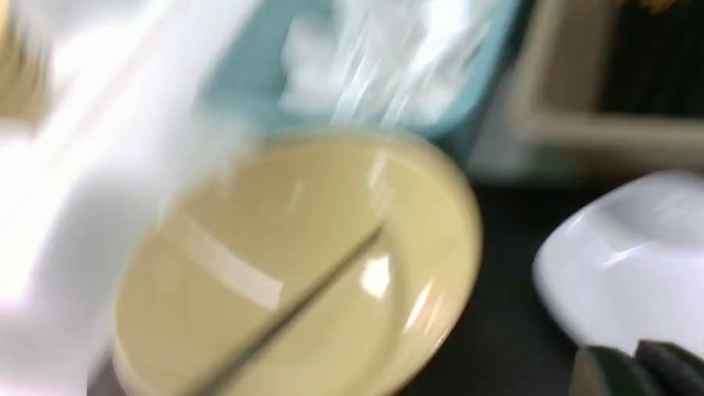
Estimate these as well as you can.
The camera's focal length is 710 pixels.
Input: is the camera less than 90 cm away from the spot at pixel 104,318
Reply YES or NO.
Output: YES
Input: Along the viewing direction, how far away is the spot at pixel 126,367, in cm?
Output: 40.3
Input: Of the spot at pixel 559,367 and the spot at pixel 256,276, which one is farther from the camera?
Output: spot at pixel 256,276
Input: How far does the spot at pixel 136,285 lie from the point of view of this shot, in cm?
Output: 45.0
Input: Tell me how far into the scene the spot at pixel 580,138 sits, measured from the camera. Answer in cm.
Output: 40.3
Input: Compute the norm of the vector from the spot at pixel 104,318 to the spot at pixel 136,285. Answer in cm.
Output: 10.6
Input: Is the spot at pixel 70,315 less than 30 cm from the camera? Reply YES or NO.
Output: NO
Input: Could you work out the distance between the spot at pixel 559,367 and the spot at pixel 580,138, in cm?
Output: 13.2
